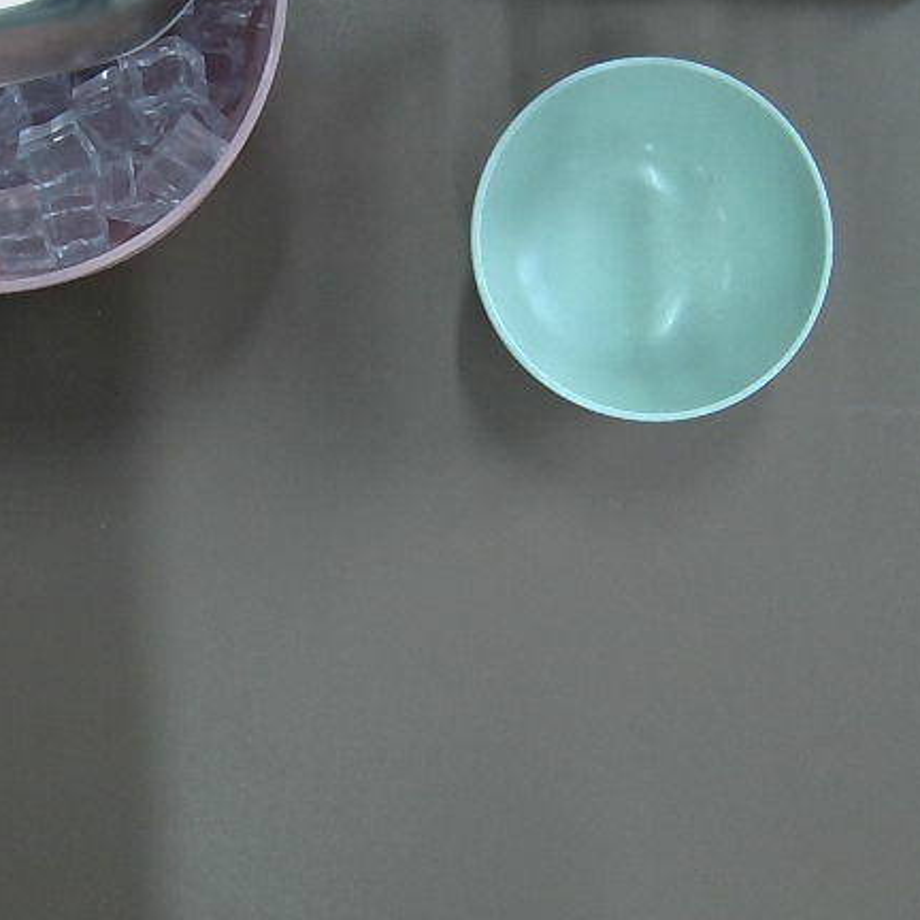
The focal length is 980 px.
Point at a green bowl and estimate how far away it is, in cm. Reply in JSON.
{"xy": [656, 222], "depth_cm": 41.3}
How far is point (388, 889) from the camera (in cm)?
40.5
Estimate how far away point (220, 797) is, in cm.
40.3
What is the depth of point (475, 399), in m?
0.414
